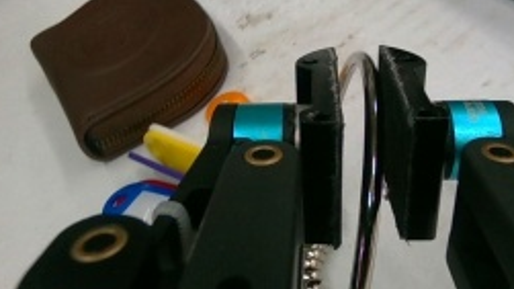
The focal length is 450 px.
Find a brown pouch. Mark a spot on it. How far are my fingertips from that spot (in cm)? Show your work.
Where the fingertips would meet: at (356, 144), depth ≈ 11.2 cm
Brown pouch: at (130, 56), depth ≈ 21.8 cm
Ahead = object depth − fingertip depth = 21.8 − 11.2 = 10.6 cm
Right of the fingertips ≈ -10.2 cm
Down from the fingertips ≈ -3.5 cm
Total distance = √(ahead² + right² + down²) = √(10.6² + (-10.2)² + (-3.5)²) = 15.1 cm
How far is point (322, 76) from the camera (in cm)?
10.3
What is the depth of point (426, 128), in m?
0.084
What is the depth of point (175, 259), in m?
0.064
